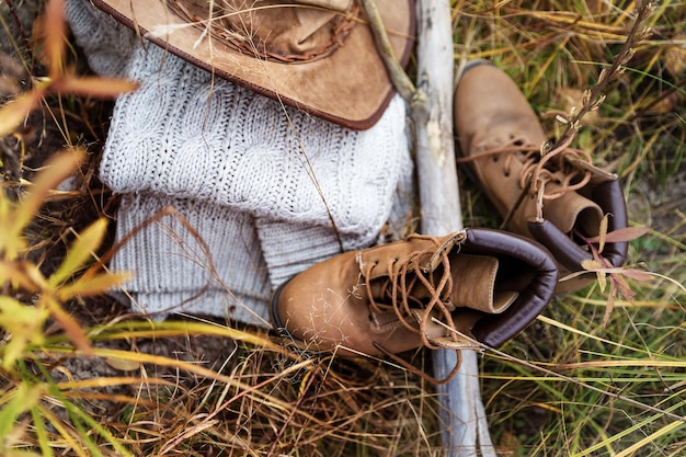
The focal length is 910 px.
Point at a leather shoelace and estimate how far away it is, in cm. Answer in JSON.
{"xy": [414, 306], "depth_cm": 87.6}
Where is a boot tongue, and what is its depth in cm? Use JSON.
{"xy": [478, 284], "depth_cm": 83.0}
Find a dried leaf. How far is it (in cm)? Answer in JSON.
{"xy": [45, 185], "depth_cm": 59.0}
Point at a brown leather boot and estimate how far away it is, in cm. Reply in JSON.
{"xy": [419, 295], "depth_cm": 85.9}
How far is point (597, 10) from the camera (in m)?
1.076
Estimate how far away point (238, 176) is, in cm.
86.9
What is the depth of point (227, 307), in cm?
97.7
